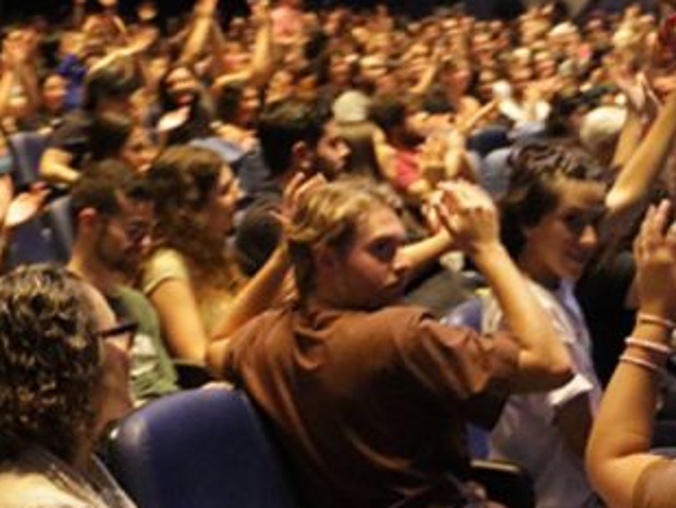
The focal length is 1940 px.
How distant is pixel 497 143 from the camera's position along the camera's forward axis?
309 inches

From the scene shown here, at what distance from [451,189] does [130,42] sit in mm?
6433

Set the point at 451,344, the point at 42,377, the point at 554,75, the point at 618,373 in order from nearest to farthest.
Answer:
the point at 618,373, the point at 42,377, the point at 451,344, the point at 554,75

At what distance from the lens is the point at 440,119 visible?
7444 millimetres

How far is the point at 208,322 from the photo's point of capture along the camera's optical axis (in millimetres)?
4212

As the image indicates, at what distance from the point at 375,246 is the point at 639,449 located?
3.87 feet

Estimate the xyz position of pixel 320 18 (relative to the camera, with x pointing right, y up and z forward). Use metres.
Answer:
(-0.12, 1.61, 13.34)

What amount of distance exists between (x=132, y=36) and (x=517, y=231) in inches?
266

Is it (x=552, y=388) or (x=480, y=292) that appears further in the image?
(x=480, y=292)

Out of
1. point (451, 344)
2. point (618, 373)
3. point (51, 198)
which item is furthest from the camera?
point (51, 198)

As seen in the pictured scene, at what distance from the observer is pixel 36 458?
93.1 inches

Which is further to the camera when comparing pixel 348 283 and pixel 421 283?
pixel 421 283

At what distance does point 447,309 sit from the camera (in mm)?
4133

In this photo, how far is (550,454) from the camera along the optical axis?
3.38m

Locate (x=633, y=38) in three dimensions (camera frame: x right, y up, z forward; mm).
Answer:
(1443, 1055, 9402)

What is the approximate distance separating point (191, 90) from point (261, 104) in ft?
2.20

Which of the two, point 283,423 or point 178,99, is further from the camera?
point 178,99

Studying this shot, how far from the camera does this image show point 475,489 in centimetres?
312

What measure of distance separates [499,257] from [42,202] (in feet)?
7.80

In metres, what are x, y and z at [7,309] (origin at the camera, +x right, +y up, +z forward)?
(-0.39, -0.06, 2.36)

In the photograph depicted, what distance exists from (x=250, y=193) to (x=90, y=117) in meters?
0.69

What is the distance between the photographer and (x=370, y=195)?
3151mm

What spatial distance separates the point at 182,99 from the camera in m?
7.43
